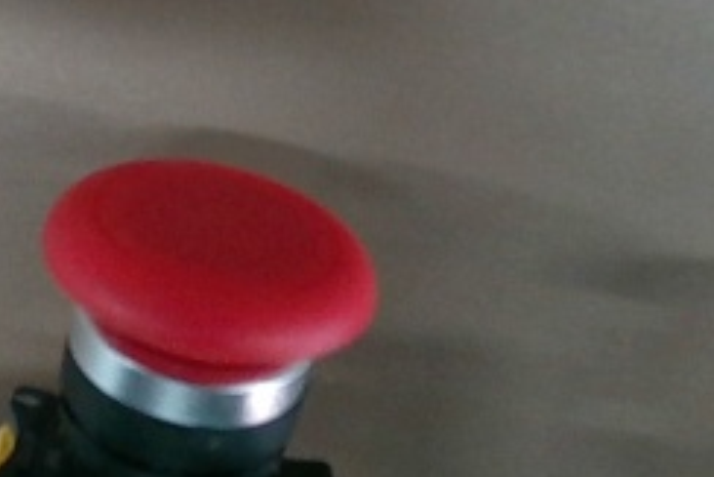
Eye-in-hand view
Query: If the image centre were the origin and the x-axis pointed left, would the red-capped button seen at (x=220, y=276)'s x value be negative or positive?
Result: positive
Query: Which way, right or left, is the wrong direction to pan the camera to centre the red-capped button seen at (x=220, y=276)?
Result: right
